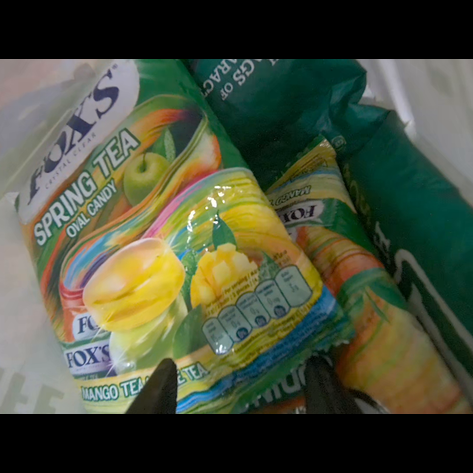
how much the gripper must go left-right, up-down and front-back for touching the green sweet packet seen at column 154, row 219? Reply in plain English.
I can touch the green sweet packet seen at column 154, row 219 with my fingertips by moving 33 mm left, 30 mm up and 41 mm forward.
